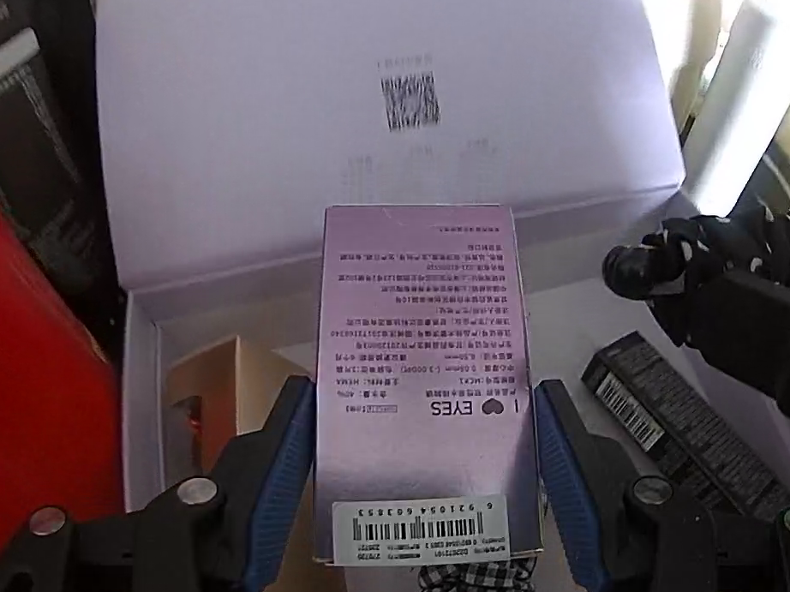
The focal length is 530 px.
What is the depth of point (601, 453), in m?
0.087
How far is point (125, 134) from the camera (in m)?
0.158
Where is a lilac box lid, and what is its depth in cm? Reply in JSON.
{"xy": [423, 374], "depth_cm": 11.5}
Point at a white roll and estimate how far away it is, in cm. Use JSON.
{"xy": [771, 42], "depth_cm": 17.7}
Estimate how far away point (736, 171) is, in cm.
23.8
